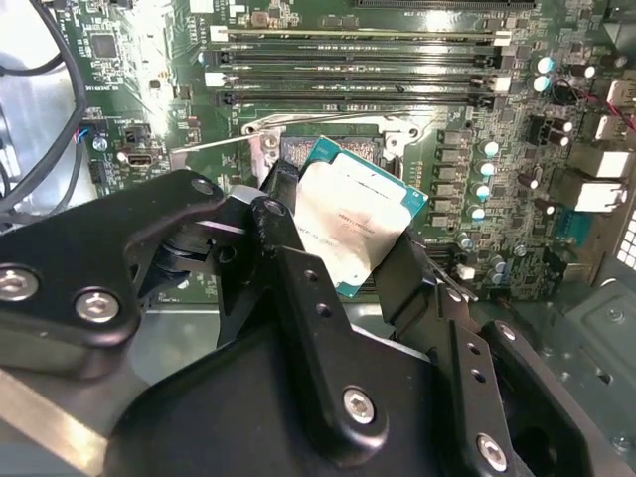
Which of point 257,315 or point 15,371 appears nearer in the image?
point 15,371

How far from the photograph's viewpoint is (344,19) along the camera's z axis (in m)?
0.20

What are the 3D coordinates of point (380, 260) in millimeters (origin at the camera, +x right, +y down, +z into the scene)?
(25, 10, 155)

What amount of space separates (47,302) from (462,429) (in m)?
0.07

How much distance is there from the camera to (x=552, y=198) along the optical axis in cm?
24.7

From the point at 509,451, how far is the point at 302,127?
190 millimetres

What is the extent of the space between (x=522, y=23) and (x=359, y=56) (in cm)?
8.7

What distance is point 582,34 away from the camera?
0.688 ft

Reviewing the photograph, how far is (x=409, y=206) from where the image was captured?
14.6cm

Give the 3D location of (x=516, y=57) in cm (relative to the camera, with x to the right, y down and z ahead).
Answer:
(10.9, -9.8, 21.3)

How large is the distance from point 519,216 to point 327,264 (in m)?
0.16

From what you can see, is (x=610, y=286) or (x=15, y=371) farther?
(x=610, y=286)

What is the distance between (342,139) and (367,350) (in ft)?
0.53

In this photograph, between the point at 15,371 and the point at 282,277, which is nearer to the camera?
the point at 15,371

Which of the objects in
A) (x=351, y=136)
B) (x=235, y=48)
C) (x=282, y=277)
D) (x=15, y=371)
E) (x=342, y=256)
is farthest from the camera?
(x=351, y=136)

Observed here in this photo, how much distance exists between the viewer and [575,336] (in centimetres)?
22.1

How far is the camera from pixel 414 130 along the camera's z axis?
230mm

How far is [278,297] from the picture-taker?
0.09m

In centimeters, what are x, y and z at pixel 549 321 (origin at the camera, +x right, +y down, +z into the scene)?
(14.6, 5.4, 24.5)

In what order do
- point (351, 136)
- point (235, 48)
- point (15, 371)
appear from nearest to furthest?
point (15, 371) → point (235, 48) → point (351, 136)

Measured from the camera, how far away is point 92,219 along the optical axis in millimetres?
79

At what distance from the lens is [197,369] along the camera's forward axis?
6.7 cm

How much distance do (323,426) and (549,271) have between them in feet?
0.87
